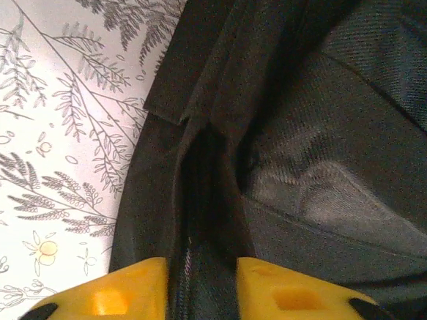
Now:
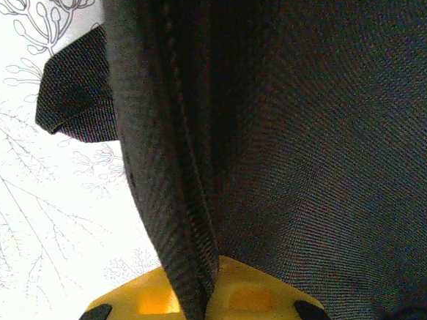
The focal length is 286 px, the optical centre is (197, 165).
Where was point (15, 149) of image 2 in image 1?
out of view
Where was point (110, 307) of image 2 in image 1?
on the gripper
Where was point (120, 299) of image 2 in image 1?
on the gripper
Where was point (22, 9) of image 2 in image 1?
out of view
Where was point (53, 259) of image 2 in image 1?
out of view
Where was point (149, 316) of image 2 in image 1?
on the gripper
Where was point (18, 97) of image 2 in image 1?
out of view
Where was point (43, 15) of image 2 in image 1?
out of view
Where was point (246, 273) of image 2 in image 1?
on the gripper
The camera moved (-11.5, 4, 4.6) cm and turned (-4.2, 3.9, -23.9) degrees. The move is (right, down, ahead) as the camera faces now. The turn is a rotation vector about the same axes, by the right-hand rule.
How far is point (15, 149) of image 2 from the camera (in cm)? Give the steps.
Same point in image 1: out of view, so can't triangulate
Depth by eye: about 12.9 cm
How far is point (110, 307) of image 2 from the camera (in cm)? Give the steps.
Same point in image 1: it moves with the camera, so can't triangulate
Depth by eye: about 6.3 cm
